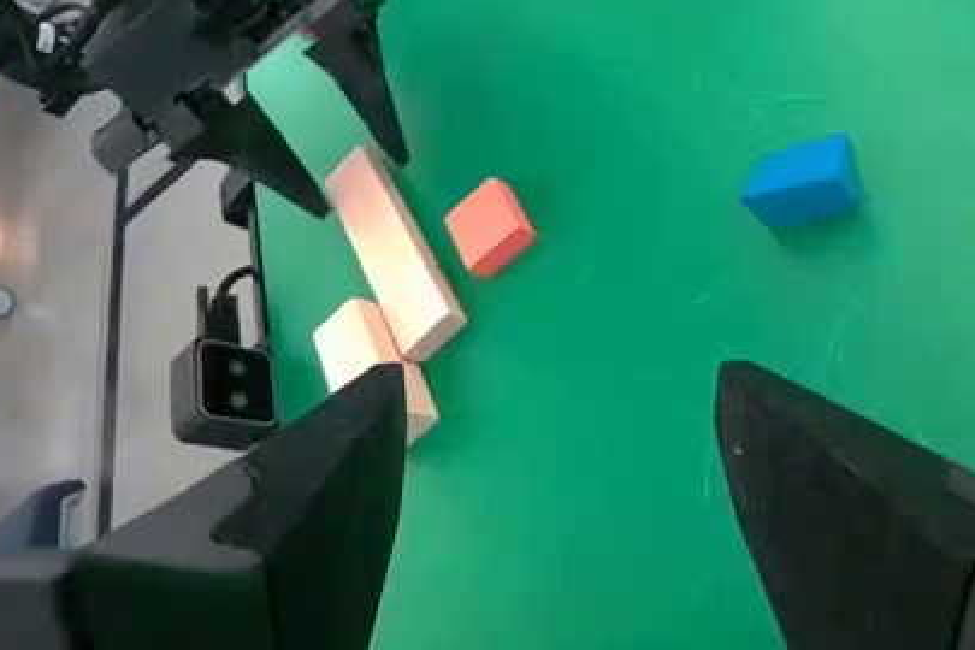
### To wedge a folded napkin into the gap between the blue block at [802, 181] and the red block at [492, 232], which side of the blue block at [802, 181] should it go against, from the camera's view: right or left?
Left

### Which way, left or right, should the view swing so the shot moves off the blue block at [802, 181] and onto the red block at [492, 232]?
Left

